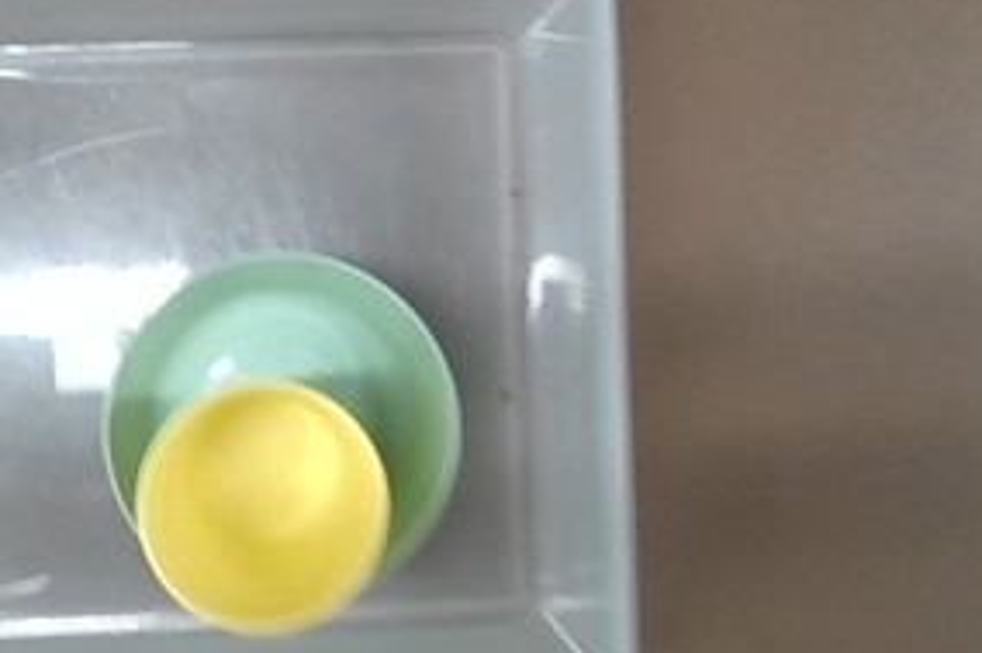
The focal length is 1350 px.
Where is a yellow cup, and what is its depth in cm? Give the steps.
Location: (261, 488)
Opposite edges: (136, 507), (388, 507)
Size in pixels = 388 - 136 = 252 px
Real size ~ 7.7 cm
Depth = focal length * real size / size in pixels = 1350 * 7.7 / 252 = 41.2 cm
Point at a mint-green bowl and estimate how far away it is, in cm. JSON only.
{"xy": [292, 316], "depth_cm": 49.6}
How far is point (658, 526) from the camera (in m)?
0.502
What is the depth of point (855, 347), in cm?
50.3
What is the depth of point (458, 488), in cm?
50.0
